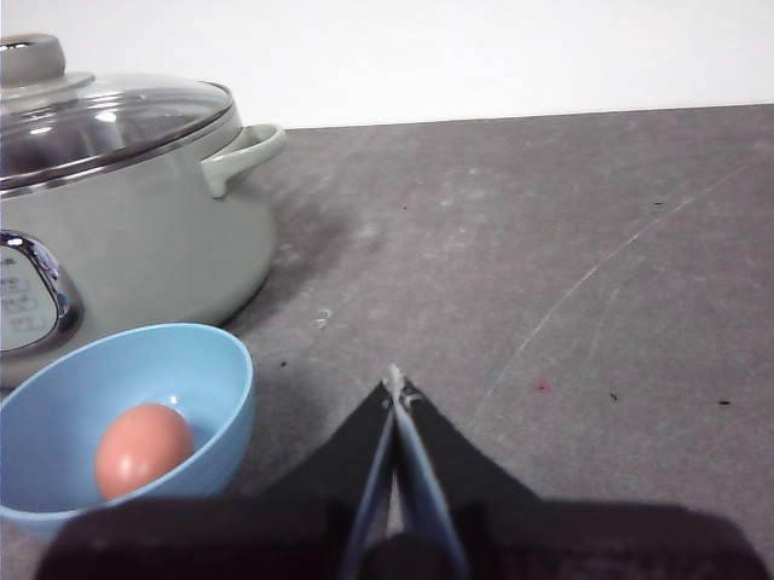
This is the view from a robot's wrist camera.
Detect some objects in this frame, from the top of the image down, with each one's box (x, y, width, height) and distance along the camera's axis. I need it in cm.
1. light blue bowl: [0, 324, 255, 216], 27.1 cm
2. brown egg: [94, 404, 100, 95], 24.8 cm

